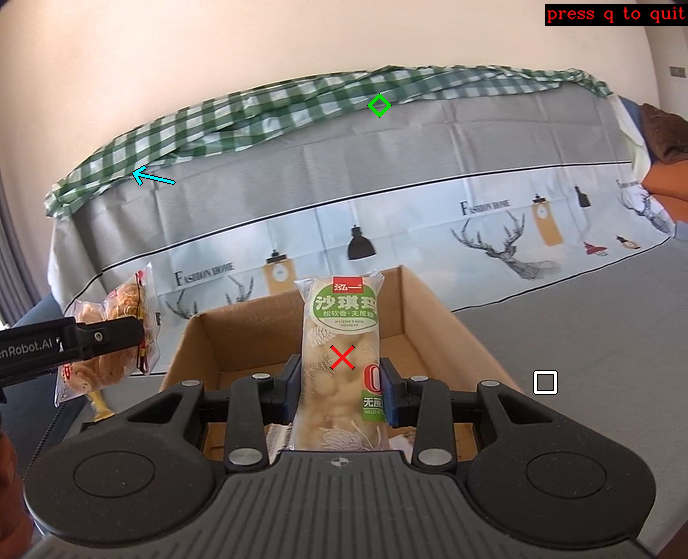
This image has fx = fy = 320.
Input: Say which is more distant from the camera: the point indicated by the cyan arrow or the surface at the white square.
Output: point indicated by the cyan arrow
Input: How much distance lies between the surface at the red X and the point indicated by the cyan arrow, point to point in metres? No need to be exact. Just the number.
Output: 0.65
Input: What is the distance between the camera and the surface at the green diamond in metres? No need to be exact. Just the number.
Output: 0.59
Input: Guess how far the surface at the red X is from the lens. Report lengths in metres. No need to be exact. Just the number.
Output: 0.13
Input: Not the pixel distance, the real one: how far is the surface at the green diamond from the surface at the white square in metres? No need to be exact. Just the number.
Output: 0.59
